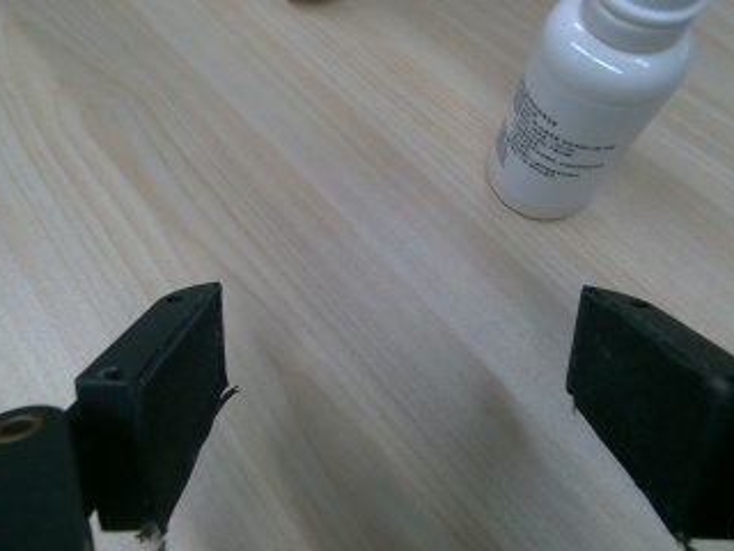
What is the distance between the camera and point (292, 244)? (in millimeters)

Around 135 mm.

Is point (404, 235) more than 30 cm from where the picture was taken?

no

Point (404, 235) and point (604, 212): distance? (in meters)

Just about 0.058 m.

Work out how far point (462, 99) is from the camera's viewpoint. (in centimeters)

15.9 cm.

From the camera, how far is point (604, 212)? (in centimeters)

14.5 cm from the camera.

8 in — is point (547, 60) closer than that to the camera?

yes

